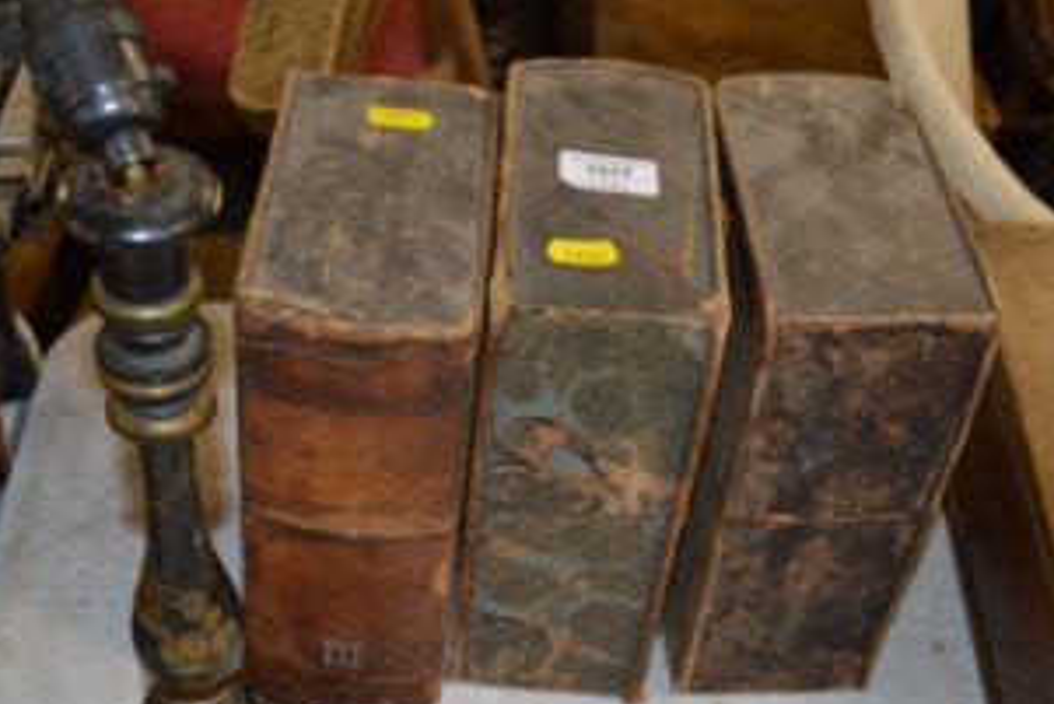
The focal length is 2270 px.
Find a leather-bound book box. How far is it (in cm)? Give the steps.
Location: (593, 369)
Edges: (558, 684), (628, 68)
Size in pixels = sqrt((628 - 558)^2 + (684 - 68)^2) = 620 px
True size: about 25.1 cm
Distance = focal length * true size / size in pixels = 2270 * 25.1 / 620 = 91.9 cm
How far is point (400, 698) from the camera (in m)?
1.014
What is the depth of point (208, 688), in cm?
85.7
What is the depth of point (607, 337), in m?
0.872
